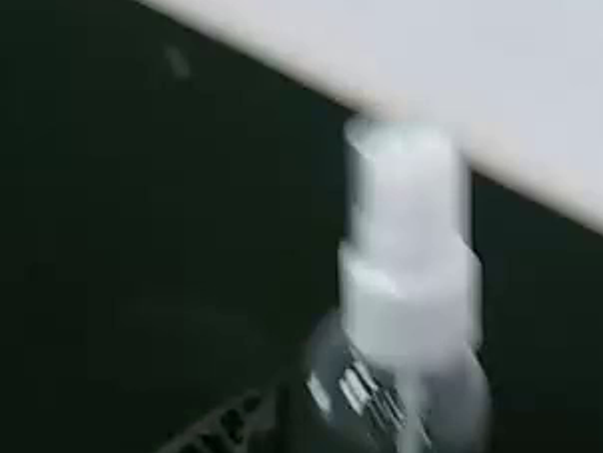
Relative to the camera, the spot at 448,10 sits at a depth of 36 cm.
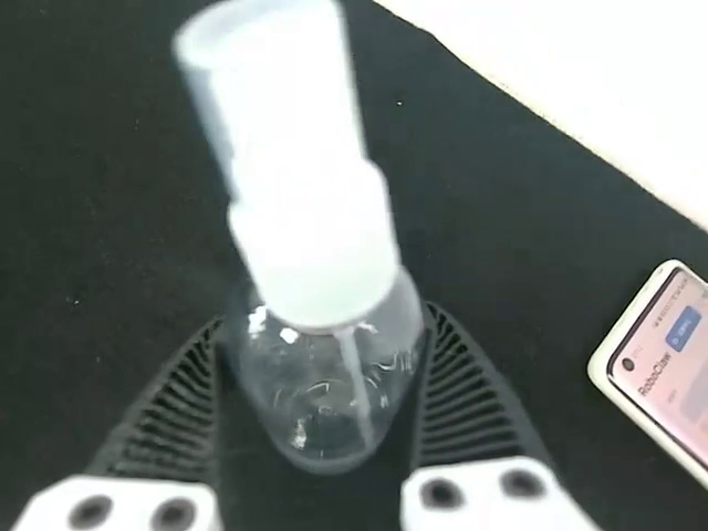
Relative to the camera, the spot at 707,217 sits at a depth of 25 cm.
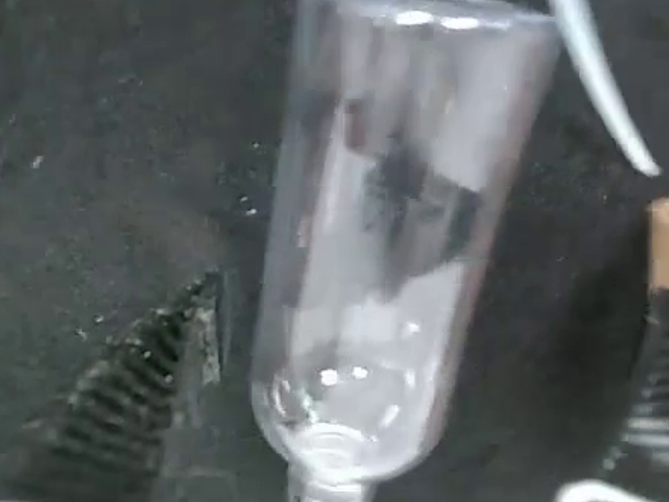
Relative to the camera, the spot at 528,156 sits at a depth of 15 cm.
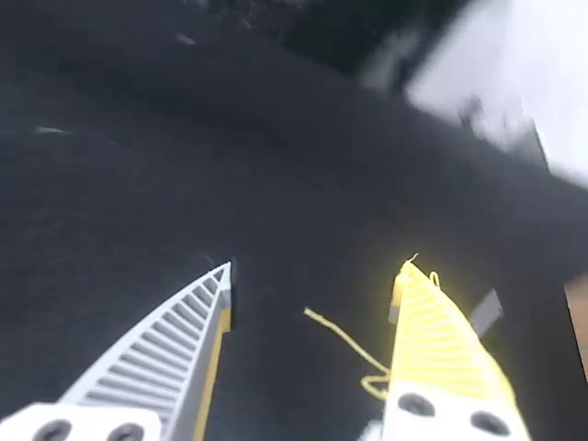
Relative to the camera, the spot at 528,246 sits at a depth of 32 cm.
